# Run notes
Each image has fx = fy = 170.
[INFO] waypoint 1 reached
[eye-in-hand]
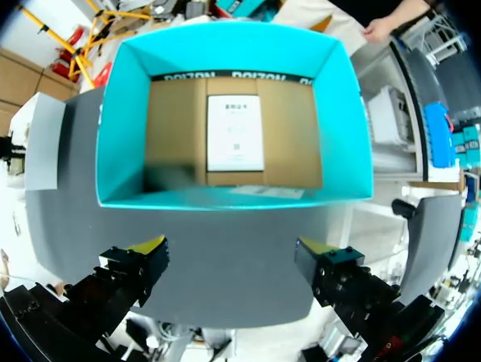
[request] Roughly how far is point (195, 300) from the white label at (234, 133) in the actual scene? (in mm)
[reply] 409 millimeters
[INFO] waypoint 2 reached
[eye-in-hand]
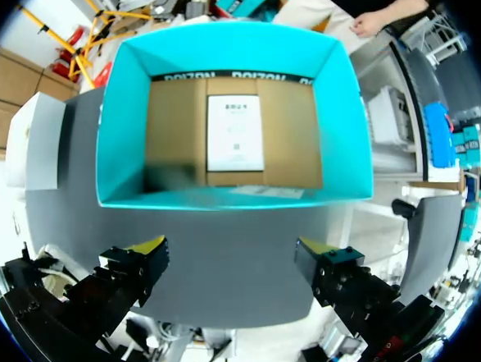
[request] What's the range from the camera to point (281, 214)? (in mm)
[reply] 351 millimeters
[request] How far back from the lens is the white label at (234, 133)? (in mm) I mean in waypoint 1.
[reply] 344 millimeters
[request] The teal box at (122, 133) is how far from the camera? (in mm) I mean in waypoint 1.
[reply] 241 millimeters
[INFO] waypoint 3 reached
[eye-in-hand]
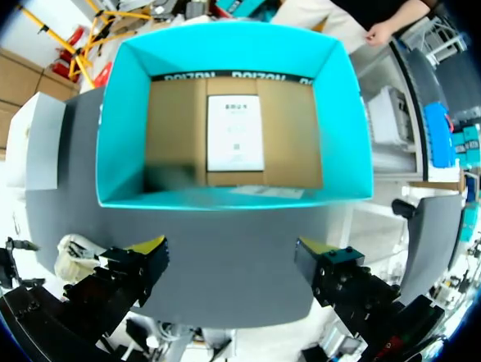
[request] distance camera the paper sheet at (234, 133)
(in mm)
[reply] 344 millimeters
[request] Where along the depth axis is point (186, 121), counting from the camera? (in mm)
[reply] 337 millimeters
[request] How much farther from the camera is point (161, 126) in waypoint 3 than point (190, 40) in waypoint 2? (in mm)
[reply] 110 millimeters
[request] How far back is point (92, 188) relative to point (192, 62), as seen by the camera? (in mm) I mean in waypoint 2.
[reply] 50 millimeters
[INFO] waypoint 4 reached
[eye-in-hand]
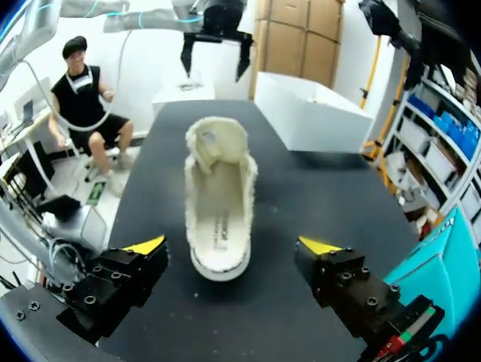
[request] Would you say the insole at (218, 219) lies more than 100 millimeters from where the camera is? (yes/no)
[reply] yes
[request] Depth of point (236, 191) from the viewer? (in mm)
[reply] 284 millimeters
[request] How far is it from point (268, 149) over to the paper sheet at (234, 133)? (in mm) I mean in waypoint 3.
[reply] 75 millimeters
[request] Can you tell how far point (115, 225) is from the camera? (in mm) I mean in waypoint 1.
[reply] 335 millimeters
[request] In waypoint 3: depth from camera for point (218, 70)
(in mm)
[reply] 312 millimeters
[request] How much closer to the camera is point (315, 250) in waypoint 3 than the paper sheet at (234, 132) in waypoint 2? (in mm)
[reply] 253 millimeters
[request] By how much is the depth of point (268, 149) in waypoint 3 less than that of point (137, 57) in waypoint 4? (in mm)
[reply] 680 millimeters
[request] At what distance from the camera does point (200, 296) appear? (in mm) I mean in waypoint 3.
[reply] 349 millimeters
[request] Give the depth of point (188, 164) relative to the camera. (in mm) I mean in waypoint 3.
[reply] 338 millimeters
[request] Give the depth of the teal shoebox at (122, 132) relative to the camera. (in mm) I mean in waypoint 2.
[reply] 241 millimeters
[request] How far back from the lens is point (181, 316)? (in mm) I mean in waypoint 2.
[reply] 348 millimeters
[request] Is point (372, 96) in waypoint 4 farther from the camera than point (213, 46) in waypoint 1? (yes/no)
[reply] yes
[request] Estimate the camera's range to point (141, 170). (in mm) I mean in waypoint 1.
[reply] 317 millimeters
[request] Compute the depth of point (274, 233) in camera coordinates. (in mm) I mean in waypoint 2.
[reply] 352 millimeters
